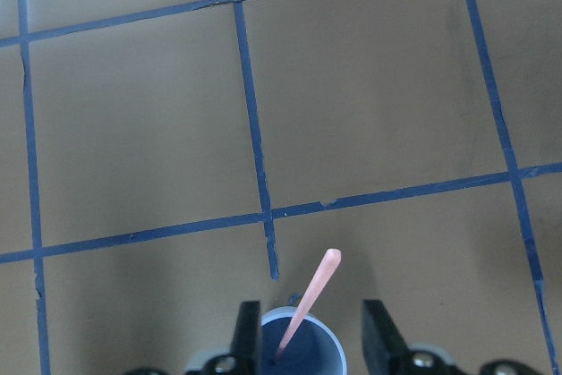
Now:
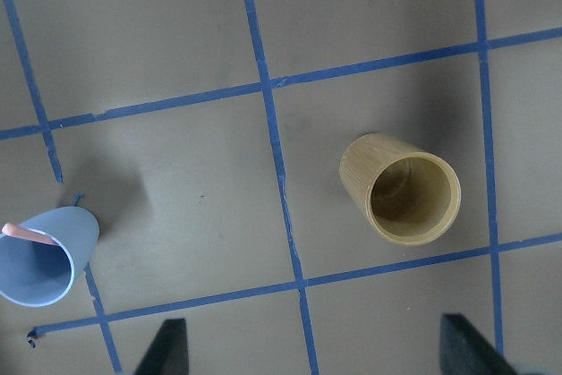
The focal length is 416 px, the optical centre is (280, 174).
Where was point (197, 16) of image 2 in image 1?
[438, 105]
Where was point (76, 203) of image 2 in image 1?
[292, 305]
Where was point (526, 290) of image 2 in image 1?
out of view
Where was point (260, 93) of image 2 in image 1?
[508, 183]
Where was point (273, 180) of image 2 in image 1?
[529, 286]
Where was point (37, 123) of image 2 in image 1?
[259, 210]
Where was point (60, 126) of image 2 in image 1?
[284, 215]
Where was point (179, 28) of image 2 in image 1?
[419, 116]
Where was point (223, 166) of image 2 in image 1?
[467, 266]
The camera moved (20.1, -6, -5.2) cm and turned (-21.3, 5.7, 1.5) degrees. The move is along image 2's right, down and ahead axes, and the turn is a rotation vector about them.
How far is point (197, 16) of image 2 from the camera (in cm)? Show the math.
Match in image 1: (438, 105)
Lens distortion: small
Corrected for the turn = (438, 105) rotated by (21.3, -5.7, -1.5) degrees = (407, -72)
Parallax in x = 407 - 197 = 210 px
Pixels from centre = 407 - 280 = 127 px
Depth = (focal length × move right - pixels from centre × move ahead) / parallax = (416 × 20.1 - 127 × (-5.2)) / 210 = (8361.6 - (-660.4)) / 210 = 9022 / 210 = 43.0 cm
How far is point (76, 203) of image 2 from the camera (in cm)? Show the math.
Match in image 1: (292, 305)
Lens distortion: small
Corrected for the turn = (292, 305) rotated by (21.3, -5.7, -1.5) degrees = (252, 146)
Parallax in x = 252 - 76 = 176 px
Pixels from centre = 252 - 280 = -28 px
Depth = (focal length × move right - pixels from centre × move ahead) / parallax = (416 × 20.1 - (-28) × (-5.2)) / 176 = (8361.6 - 145.6) / 176 = 8216 / 176 = 46.7 cm
